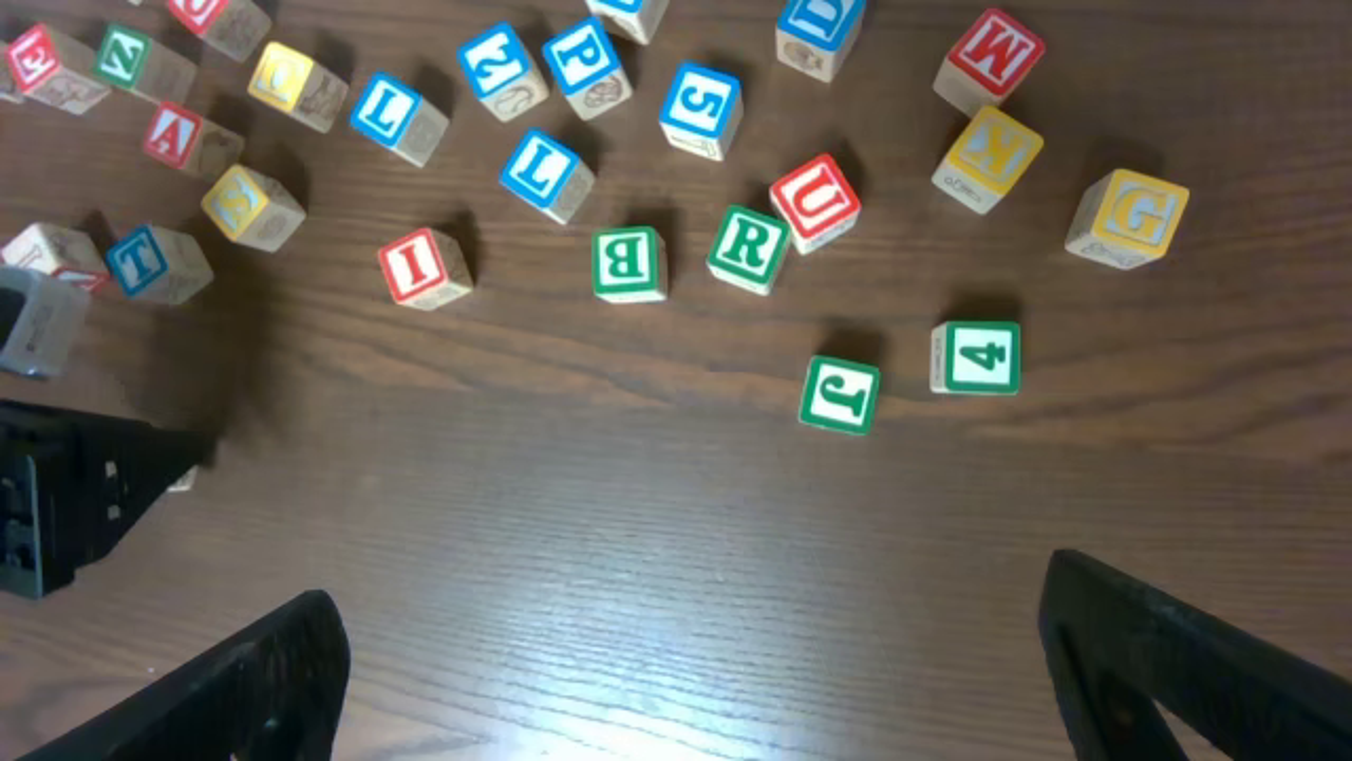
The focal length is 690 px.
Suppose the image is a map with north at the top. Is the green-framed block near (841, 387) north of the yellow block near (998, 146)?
no
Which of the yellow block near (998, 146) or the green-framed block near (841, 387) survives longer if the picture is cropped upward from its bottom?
the yellow block
